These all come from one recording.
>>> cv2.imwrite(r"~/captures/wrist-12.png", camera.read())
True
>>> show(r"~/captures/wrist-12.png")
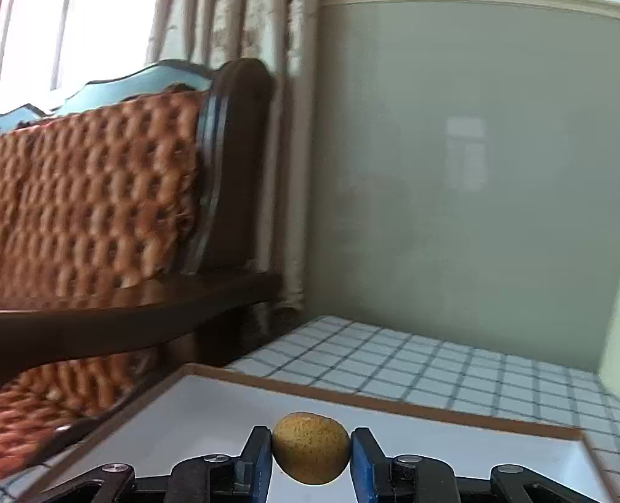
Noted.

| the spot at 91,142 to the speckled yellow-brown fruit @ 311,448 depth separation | 61 centimetres |
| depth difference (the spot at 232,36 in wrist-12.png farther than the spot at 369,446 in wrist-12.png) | 61 centimetres |
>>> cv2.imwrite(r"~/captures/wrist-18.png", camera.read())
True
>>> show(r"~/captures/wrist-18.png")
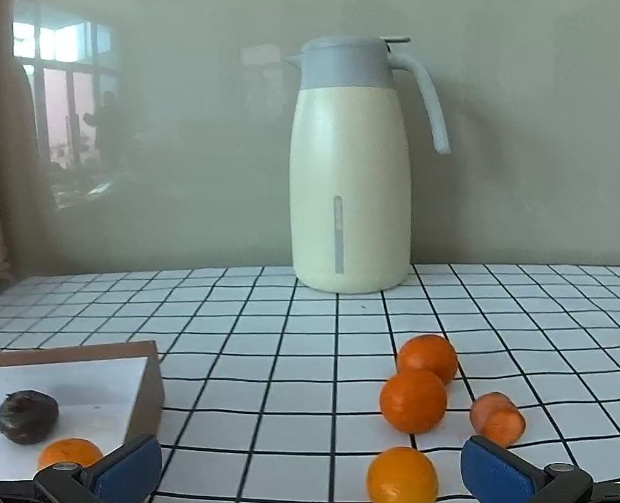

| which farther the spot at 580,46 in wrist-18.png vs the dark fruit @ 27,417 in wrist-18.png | The spot at 580,46 in wrist-18.png |
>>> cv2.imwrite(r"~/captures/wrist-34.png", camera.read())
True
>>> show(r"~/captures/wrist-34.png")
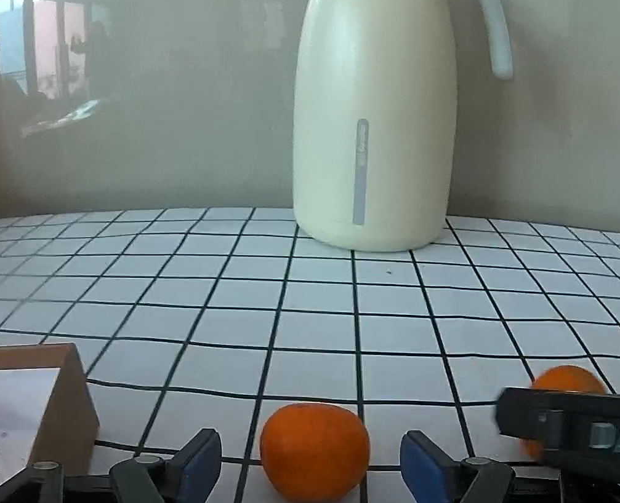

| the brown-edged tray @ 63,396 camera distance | 15 centimetres |
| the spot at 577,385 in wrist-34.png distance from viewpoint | 16 centimetres |
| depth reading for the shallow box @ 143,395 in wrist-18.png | 24 centimetres |
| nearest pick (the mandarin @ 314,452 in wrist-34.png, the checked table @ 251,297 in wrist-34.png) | The mandarin |
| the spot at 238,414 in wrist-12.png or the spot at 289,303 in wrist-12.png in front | The spot at 238,414 in wrist-12.png |
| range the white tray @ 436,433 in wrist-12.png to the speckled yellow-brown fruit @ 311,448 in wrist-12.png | 23 centimetres |
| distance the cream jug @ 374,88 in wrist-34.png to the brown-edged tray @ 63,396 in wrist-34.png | 28 centimetres |
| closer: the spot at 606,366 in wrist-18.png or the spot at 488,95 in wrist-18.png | The spot at 606,366 in wrist-18.png |
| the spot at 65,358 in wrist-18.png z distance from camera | 28 centimetres |
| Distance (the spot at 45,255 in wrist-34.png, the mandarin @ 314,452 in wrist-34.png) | 34 centimetres |
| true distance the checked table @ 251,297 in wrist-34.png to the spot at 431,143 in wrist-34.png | 18 centimetres |
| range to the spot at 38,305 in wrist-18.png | 50 centimetres |
